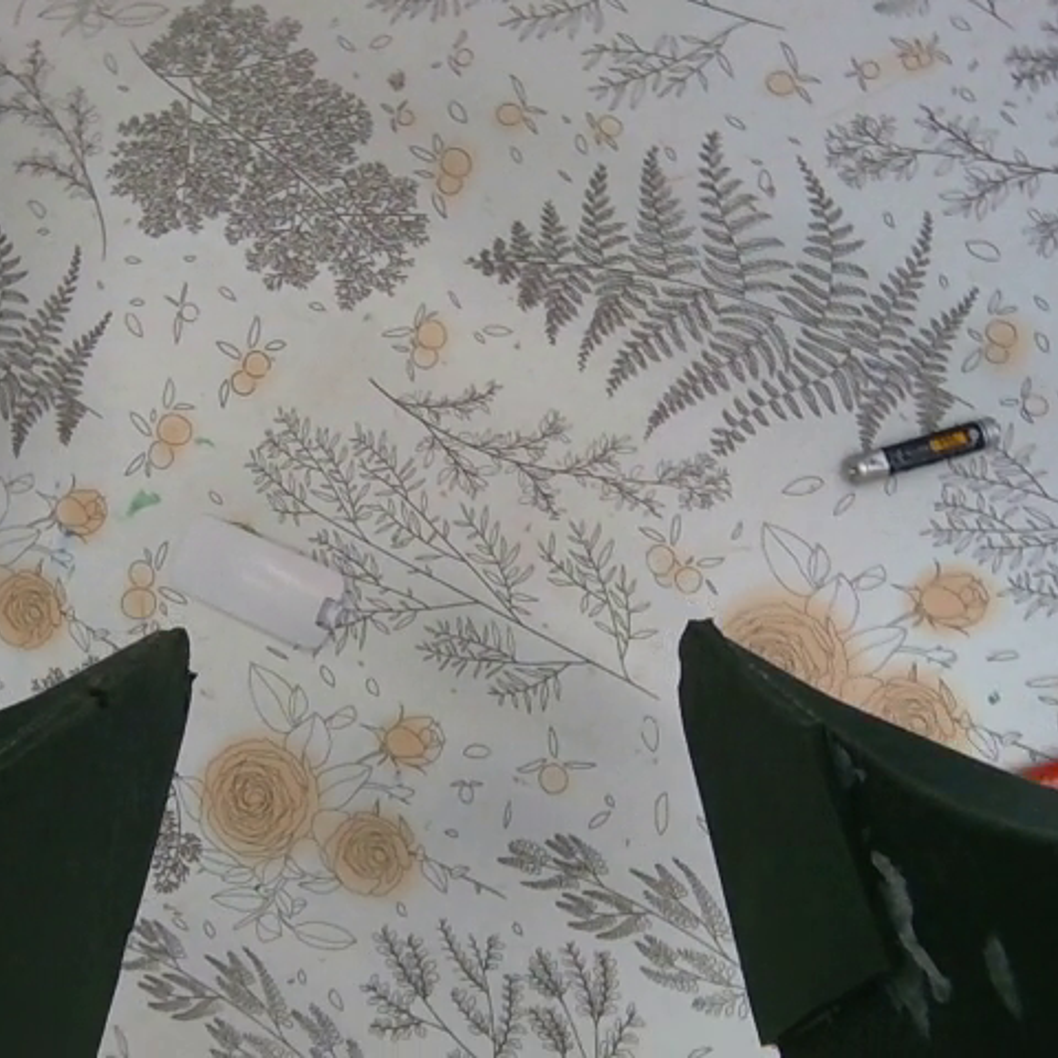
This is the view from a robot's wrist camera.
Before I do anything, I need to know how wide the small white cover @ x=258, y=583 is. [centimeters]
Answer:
2.9
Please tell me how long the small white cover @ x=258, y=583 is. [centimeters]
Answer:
6.4
